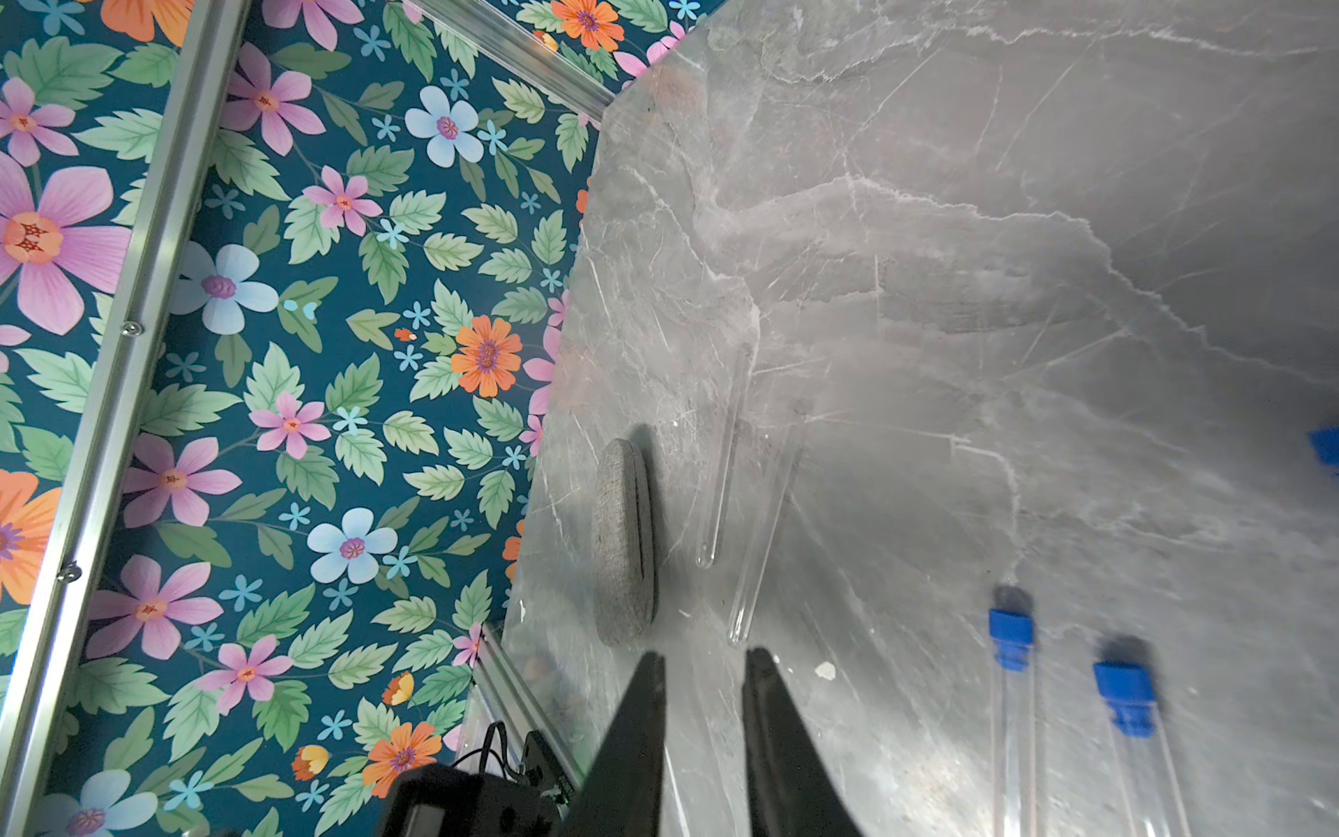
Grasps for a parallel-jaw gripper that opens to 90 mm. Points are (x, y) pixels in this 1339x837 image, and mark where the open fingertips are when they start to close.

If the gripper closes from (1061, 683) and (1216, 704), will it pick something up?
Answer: Yes

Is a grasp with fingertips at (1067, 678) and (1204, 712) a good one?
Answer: Yes

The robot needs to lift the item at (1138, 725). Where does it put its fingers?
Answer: [[1070, 688], [1204, 704]]

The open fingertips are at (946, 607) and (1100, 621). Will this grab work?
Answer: Yes

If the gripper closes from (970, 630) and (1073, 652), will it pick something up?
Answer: Yes

